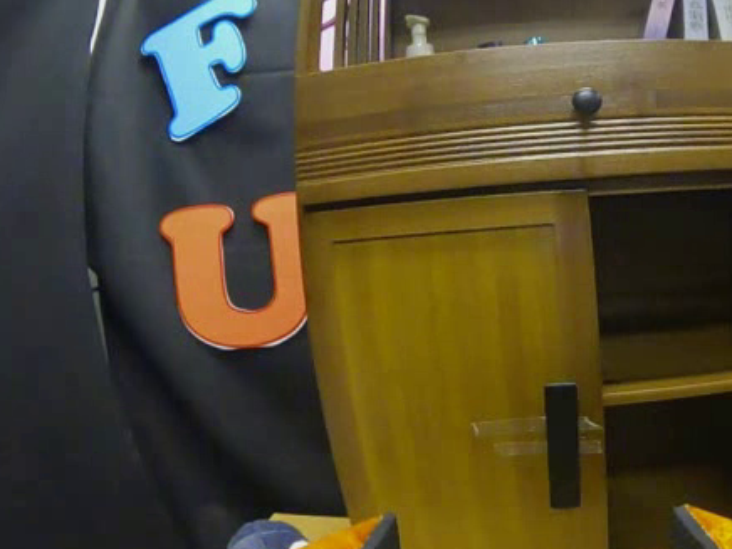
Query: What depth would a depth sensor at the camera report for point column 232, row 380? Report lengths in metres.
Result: roughly 0.989 m
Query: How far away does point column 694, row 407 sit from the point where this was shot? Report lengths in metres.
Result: roughly 0.738 m
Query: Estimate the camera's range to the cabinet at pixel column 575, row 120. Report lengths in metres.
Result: roughly 0.435 m
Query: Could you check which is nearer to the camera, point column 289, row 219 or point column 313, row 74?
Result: point column 313, row 74
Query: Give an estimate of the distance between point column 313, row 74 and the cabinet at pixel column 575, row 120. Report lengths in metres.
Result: roughly 0.264 m
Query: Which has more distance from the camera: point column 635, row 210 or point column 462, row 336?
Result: point column 635, row 210
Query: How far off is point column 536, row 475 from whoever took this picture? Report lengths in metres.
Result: roughly 0.476 m
